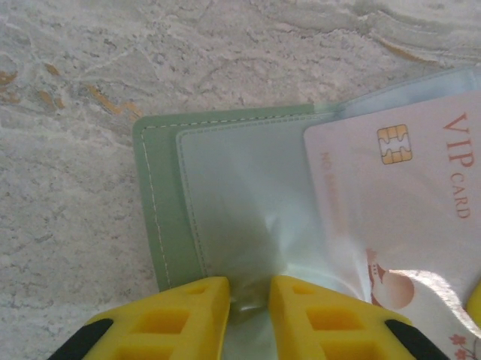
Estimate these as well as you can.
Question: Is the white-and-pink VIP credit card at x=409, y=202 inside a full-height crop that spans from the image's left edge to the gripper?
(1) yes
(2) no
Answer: 2

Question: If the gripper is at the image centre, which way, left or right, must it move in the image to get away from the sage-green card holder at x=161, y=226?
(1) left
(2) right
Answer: 2

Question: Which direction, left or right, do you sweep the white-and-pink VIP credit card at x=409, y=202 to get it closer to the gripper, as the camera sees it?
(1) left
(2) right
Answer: 1

